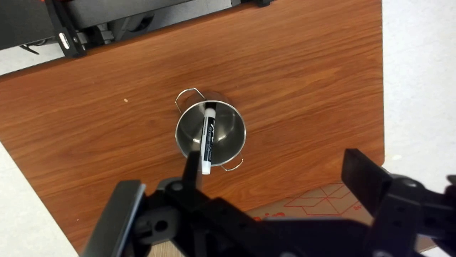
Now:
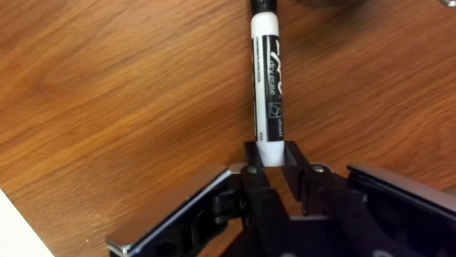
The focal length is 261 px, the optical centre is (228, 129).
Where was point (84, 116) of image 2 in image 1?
[88, 166]
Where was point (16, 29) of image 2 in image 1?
[61, 127]
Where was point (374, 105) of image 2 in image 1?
[219, 178]
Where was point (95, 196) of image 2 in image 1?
[86, 200]
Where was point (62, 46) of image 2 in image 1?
[83, 137]
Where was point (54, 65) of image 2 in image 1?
[77, 144]
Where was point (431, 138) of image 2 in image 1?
[239, 193]
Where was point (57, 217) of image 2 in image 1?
[64, 207]
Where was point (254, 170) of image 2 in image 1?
on the gripper
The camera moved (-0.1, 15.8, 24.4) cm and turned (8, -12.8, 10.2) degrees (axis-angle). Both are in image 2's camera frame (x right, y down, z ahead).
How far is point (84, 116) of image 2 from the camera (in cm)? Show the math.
Match in image 1: (88, 166)
Lens distortion: small
Corrected for the turn = (88, 166) rotated by (-8, 12.8, -10.2) degrees = (164, 218)
Disparity in y = 218 - 116 = 102 px
Pixels from centre = 218 - 129 = 89 px
Depth = (focal length * move down - pixels from centre * move ahead) / disparity = (261 * 15.8 - 89 * 24.4) / 102 = (4123.8 - 2171.6) / 102 = 1952.2 / 102 = 19.1 cm
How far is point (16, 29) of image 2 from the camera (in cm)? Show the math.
Match in image 1: (61, 127)
Lens distortion: small
Corrected for the turn = (61, 127) rotated by (-8, 12.8, -10.2) degrees = (137, 184)
Disparity in y = 184 - 29 = 155 px
Pixels from centre = 184 - 129 = 55 px
Depth = (focal length * move down - pixels from centre * move ahead) / disparity = (261 * 15.8 - 55 * 24.4) / 155 = (4123.8 - 1342) / 155 = 2781.8 / 155 = 17.9 cm
